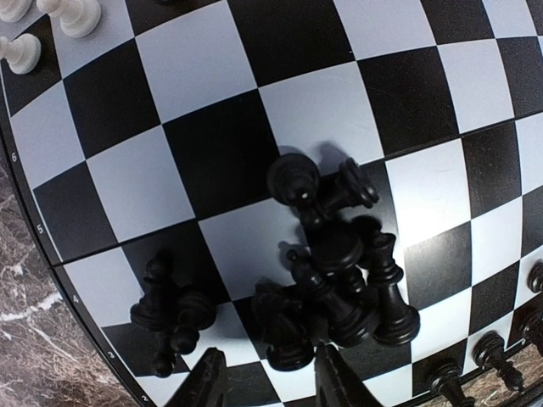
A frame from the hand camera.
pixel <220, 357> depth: 3.3 inches
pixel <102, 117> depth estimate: 3.3 inches
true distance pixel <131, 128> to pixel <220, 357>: 3.1 inches
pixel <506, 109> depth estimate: 3.2 inches
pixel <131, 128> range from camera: 3.3 inches
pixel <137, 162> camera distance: 3.4 inches
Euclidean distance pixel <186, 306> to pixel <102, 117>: 2.7 inches
